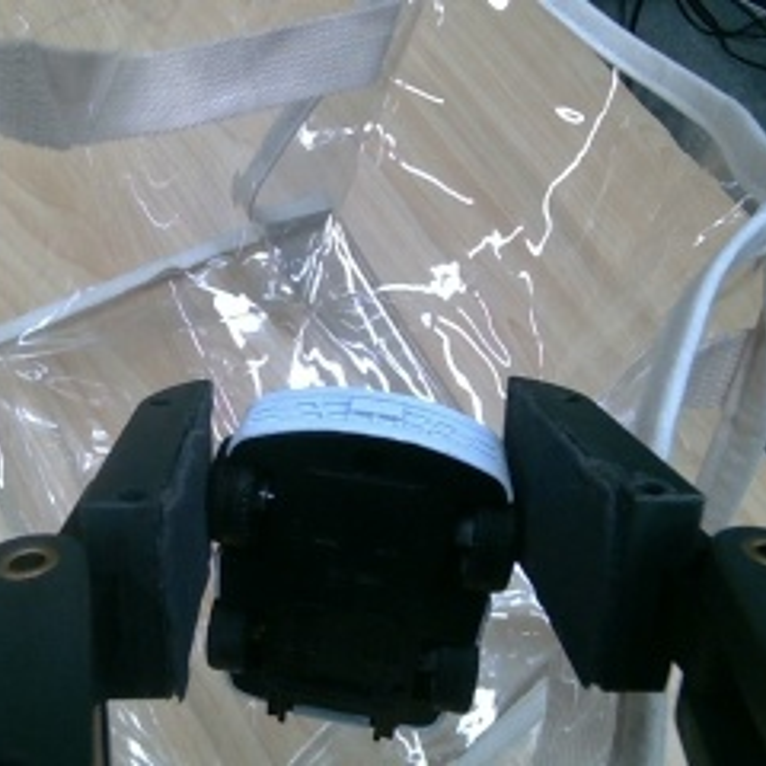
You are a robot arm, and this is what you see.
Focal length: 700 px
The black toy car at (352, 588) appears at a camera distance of 3.7 in.
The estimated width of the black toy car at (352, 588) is 1.5 in.
